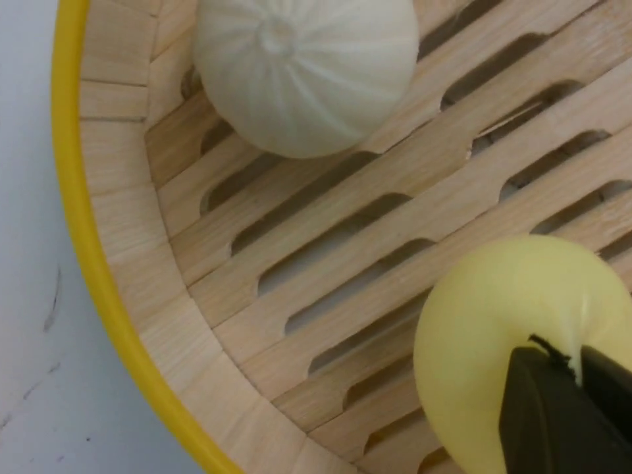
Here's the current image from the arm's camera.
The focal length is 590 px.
camera-to-spot at pixel (179, 359) distance (m): 0.15
the spot at pixel (498, 207) depth value (m): 0.15
the spot at pixel (324, 395) distance from lens (m): 0.17
distance camera to the spot at pixel (603, 74) (m): 0.14
3D dist the spot at pixel (44, 122) to the spot at pixel (603, 74) (m): 0.17
camera range to the spot at pixel (184, 272) (m): 0.17
